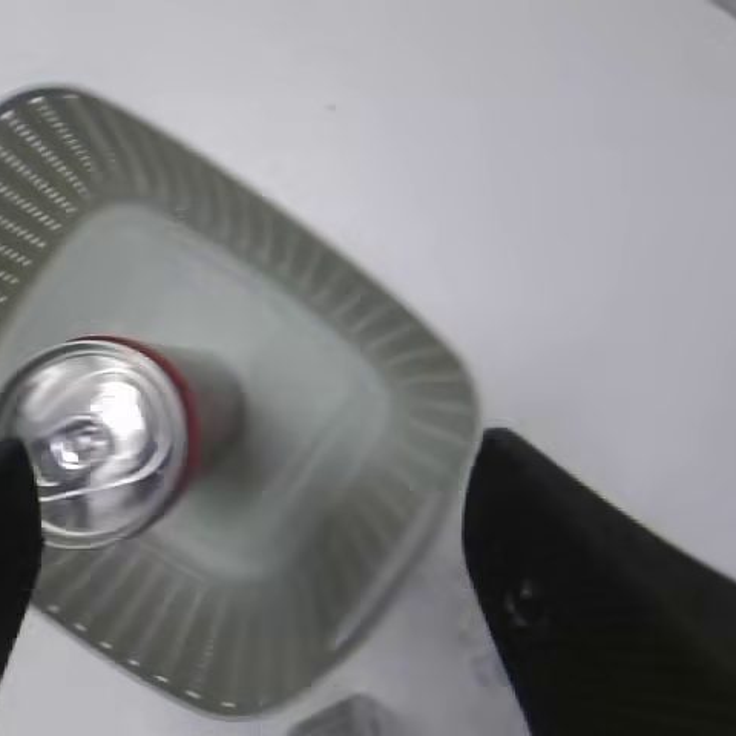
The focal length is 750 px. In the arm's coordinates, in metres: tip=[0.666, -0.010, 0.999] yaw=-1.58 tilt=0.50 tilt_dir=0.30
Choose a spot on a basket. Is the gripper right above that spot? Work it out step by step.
Basket: pixel (83, 226)
Where the gripper would land: (330, 417)
Gap right in the picture ≈ -0.115 m
Gap up in the picture ≈ 0.091 m
Picture right, in the arm's axes = (cos(yaw), sin(yaw)) = (cos(-1.58), sin(-1.58)) = (-0.009, -1.000)
Picture up, in the arm's axes = (-sin(yaw), cos(yaw)) = (1.000, -0.009)
Move = gap right · picture right + gap up · picture up = -0.115 · (-0.009, -1.000) + 0.091 · (1.000, -0.009) = (0.092, 0.114) m
Goal = tip + move = (0.666, -0.010) + (0.092, 0.114) = (0.758, 0.104) m
Distance to move = √(0.092² + 0.114²) = 0.146 m
Lined up (within 0.02 m)? 0.146 ≥ 0.02, so no
